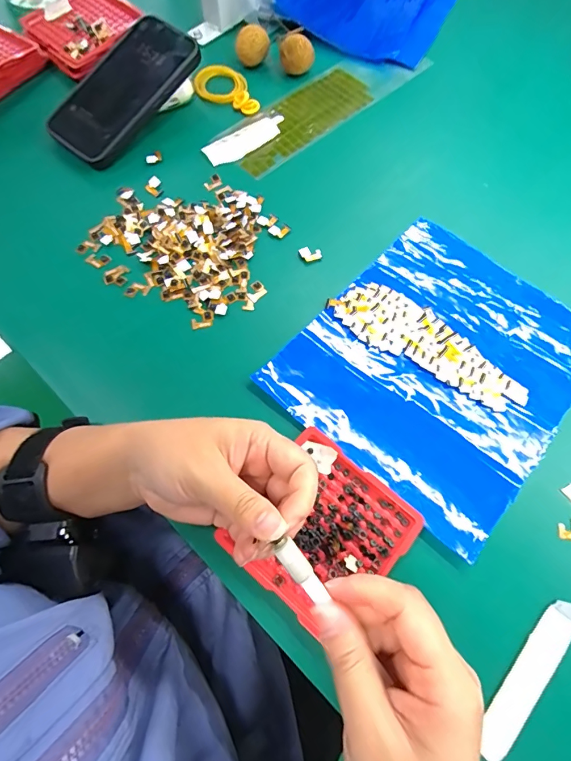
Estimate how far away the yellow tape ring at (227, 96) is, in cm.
44.7
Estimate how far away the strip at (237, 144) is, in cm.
42.2
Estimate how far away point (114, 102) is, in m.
0.390
